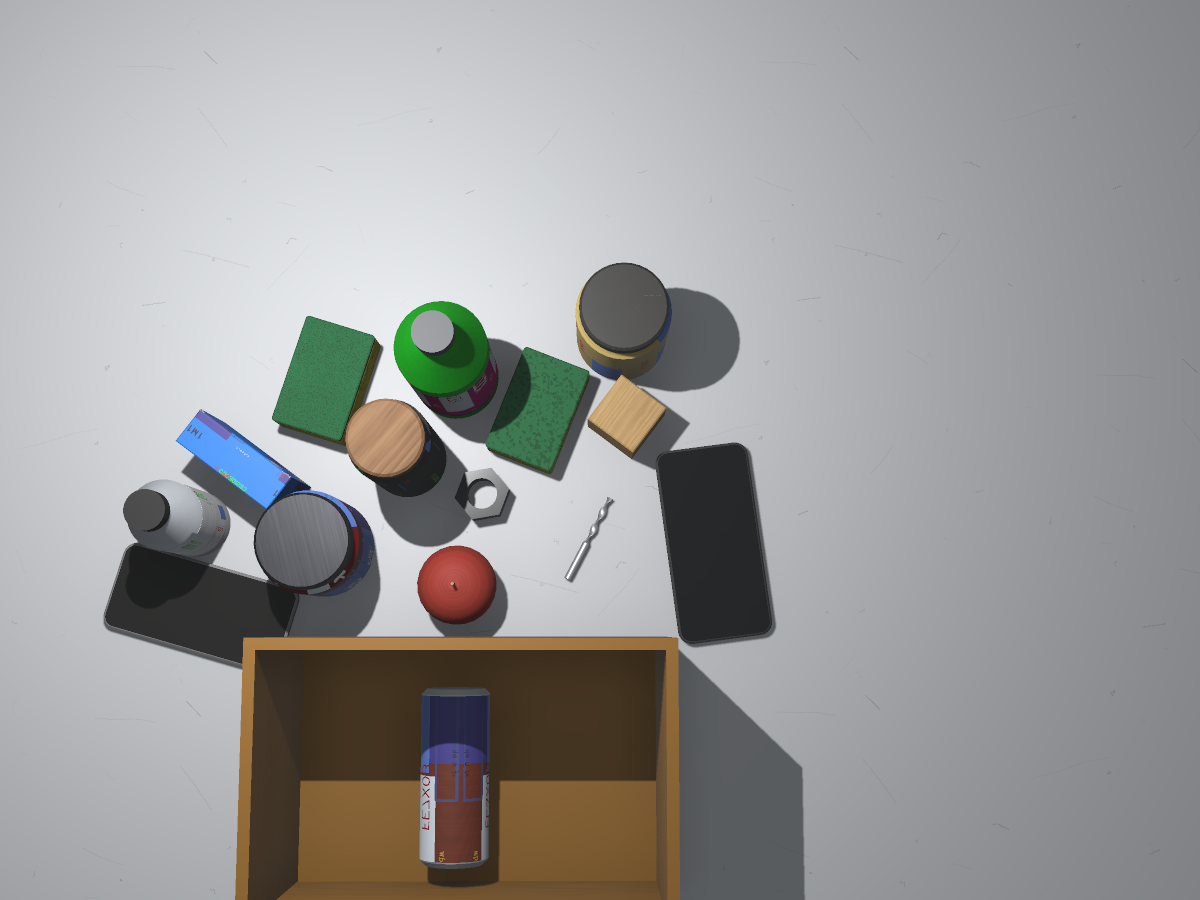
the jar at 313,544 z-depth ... 105.6 cm.
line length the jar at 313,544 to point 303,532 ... 1.2 cm.
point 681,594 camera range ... 114.6 cm.
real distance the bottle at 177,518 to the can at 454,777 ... 28.4 cm.
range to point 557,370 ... 115.0 cm.
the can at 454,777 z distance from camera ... 108.0 cm.
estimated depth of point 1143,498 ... 116.6 cm.
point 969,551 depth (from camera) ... 116.0 cm.
